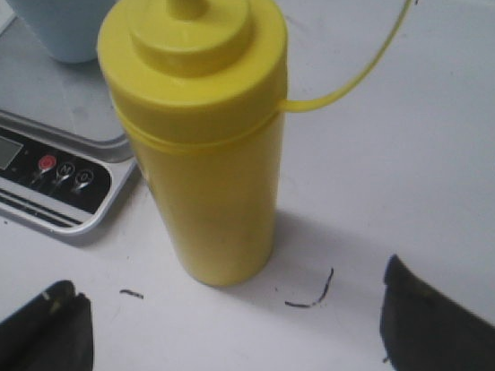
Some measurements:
From the wrist camera, does the scale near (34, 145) show up left or right of the gripper? Answer in a sentence.
That's left.

what's the side-to-side gap from the fingers to the bottle near (192, 53)
Tell me briefly.
Probably 0.011 m left.

Still short of the bottle near (192, 53) after the jaws advance 0.07 m straight ahead? Write 1 for yes and 0 for no.
0

Estimate how much forward motion is left before the fingertips draw even with the scale. Tell me briefly.
Still 0.190 m.

